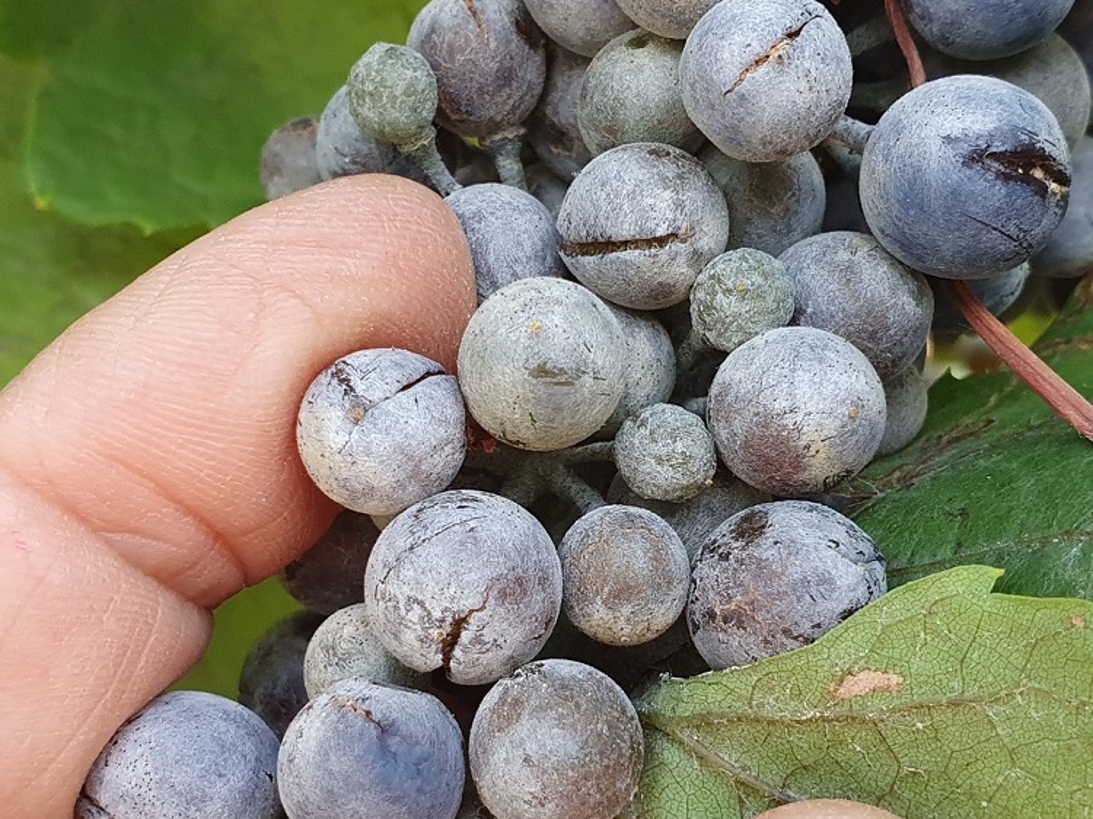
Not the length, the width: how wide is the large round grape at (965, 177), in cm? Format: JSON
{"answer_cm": 1.3}
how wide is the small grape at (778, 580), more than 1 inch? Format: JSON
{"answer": false}
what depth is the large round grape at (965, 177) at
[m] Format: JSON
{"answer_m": 0.104}
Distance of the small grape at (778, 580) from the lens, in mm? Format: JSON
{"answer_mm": 101}
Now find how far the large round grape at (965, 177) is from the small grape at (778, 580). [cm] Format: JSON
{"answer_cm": 2.9}
